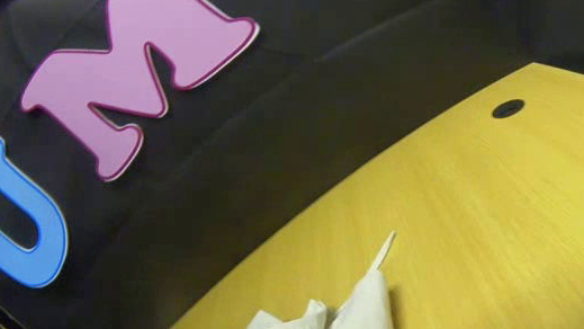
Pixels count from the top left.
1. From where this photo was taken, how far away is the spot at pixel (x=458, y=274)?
The camera is 30.4 centimetres from the spot at pixel (x=458, y=274).
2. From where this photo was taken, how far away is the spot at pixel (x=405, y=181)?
The camera is 54.6 centimetres from the spot at pixel (x=405, y=181).
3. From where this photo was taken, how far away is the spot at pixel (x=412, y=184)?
The camera is 52.5 centimetres from the spot at pixel (x=412, y=184).
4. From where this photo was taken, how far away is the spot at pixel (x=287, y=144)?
The camera is 68.2 centimetres from the spot at pixel (x=287, y=144).
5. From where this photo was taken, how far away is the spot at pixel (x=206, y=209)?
The camera is 71.5 centimetres from the spot at pixel (x=206, y=209).
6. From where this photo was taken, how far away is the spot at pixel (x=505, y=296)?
The camera is 23.6 centimetres from the spot at pixel (x=505, y=296).
